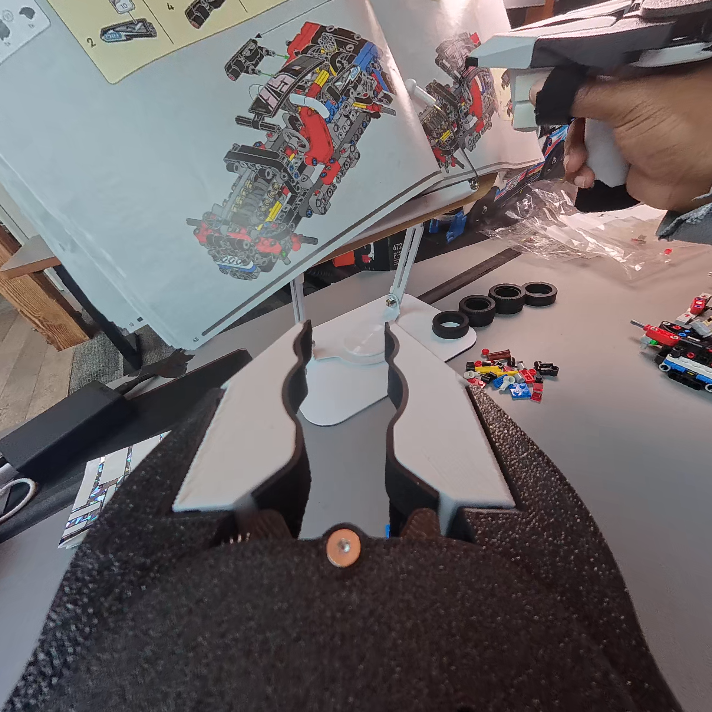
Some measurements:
If I'm looking through this camera, how far away is the open instruction booklet at <154, 154> (centimeters)? -> about 15.6 cm
What's the depth of the black power adapter at <58, 427> in this frame (centimeters)? -> about 30.7 cm
What distance is pixel <116, 20> from the camera at (centimeters)? -> about 14.7 cm
depth from camera for pixel <83, 656>
Answer in centimeters. -> about 4.2 cm
Would you say pixel <119, 237> sits under 30 cm away from the camera? -> yes
What is the depth value of the partly built car at <685, 346> (centimeters)? -> about 26.1 cm
depth from camera for pixel <243, 274>
Answer in centimeters. -> about 17.6 cm
